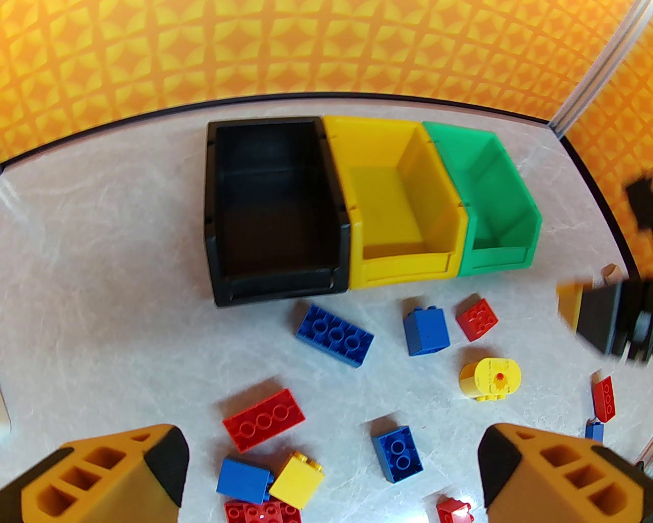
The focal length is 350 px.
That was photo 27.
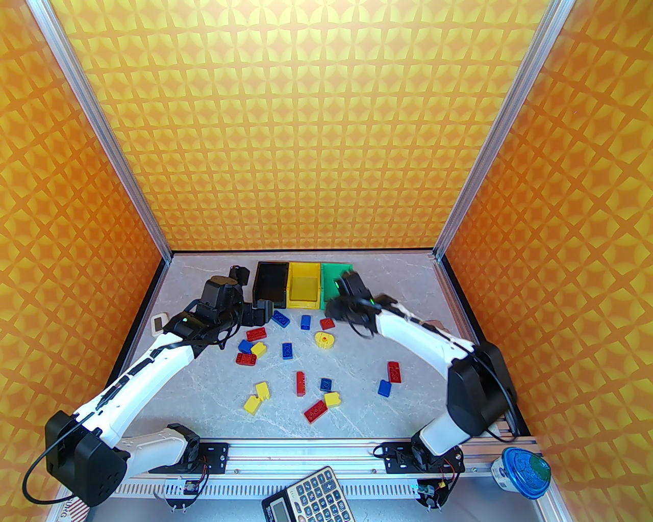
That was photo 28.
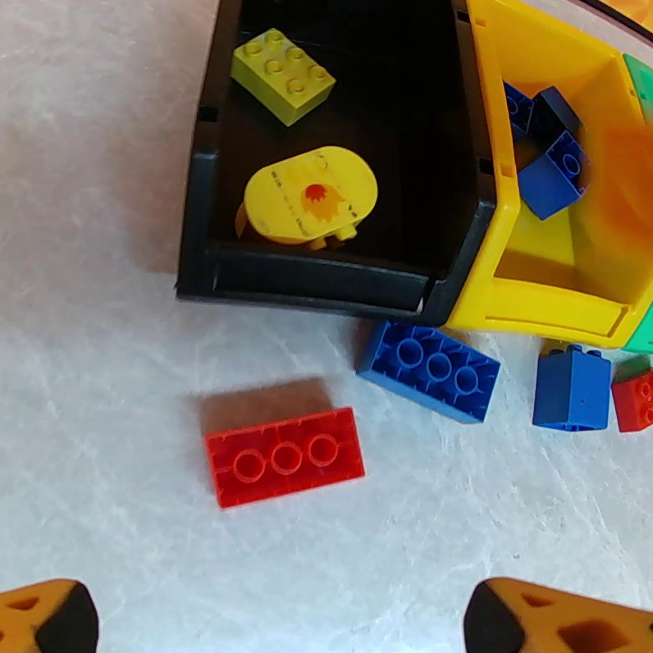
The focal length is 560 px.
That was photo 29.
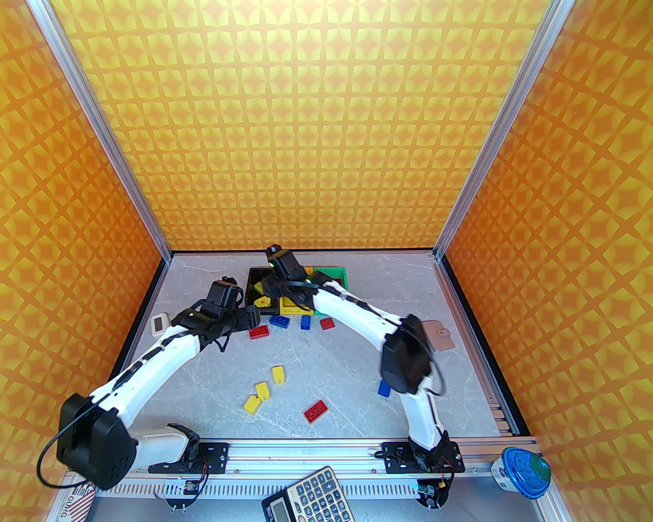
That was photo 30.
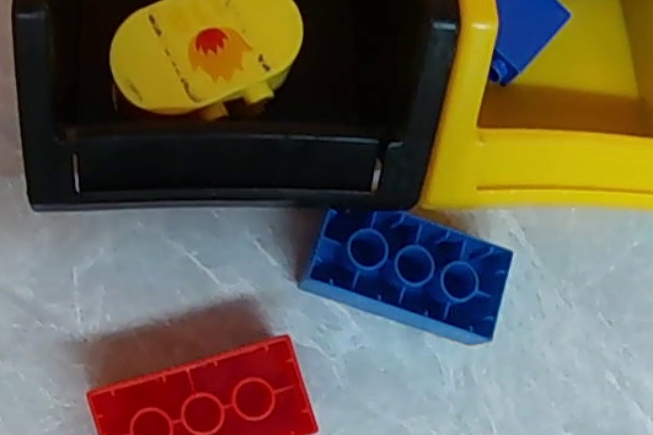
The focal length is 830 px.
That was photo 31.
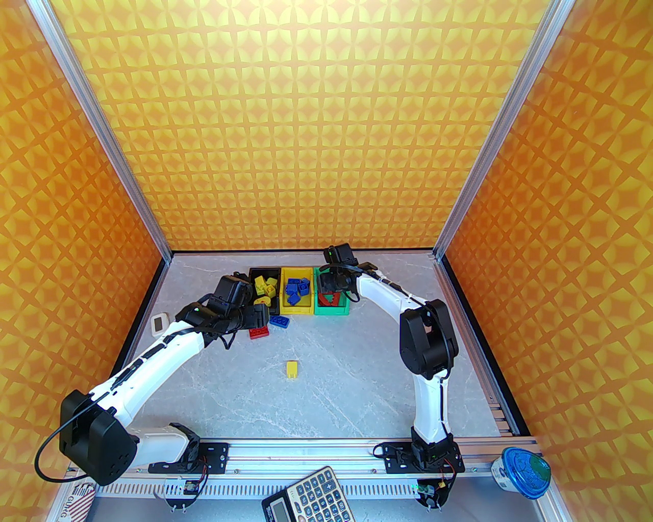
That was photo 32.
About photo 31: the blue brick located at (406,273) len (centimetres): 6.5
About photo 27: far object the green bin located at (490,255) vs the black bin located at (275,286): green bin
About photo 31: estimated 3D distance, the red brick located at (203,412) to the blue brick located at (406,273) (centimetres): 7.9
